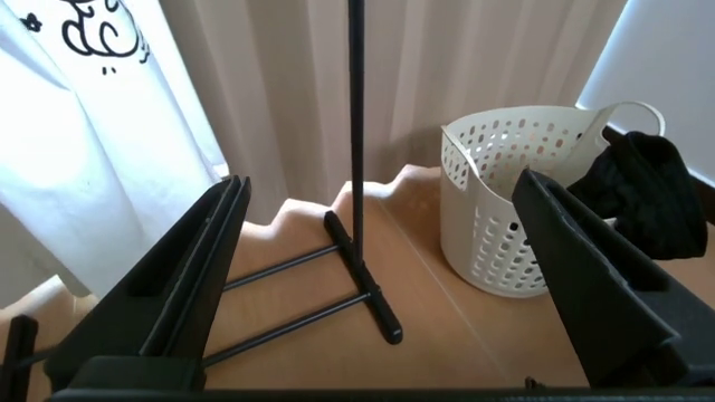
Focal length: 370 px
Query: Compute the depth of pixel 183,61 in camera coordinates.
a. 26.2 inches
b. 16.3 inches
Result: a. 26.2 inches
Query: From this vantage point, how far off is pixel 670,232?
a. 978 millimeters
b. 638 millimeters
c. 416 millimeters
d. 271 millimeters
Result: b. 638 millimeters
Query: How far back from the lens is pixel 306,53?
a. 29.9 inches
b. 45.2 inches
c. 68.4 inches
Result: a. 29.9 inches
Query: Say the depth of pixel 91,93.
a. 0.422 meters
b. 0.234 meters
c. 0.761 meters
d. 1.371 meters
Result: a. 0.422 meters
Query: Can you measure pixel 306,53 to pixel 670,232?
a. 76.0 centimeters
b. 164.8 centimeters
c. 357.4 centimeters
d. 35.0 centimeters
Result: a. 76.0 centimeters
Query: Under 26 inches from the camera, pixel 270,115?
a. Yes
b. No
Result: b. No
